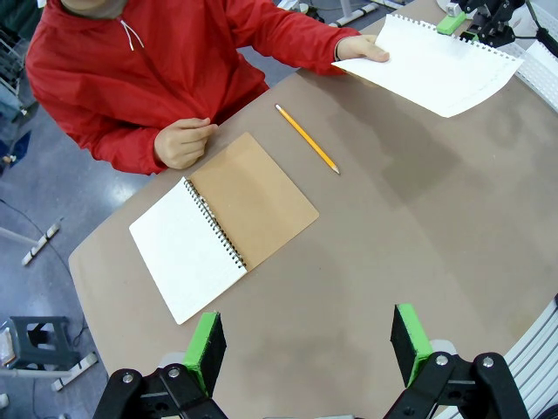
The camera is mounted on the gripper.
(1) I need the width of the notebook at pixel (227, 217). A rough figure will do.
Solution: approx. 11 inches
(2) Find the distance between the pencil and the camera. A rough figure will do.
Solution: approx. 20 inches
